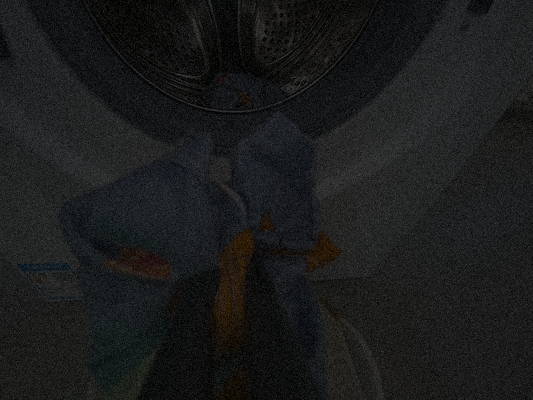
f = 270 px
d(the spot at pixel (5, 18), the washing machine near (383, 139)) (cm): 35
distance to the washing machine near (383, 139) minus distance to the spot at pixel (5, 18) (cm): 16
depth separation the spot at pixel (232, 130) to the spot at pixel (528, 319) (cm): 27
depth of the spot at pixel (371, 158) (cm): 33
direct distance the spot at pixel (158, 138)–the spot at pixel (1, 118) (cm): 12
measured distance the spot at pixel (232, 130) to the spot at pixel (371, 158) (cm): 16
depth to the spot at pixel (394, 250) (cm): 61
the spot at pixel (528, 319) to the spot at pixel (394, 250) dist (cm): 27
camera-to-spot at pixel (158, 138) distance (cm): 25
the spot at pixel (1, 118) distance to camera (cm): 19
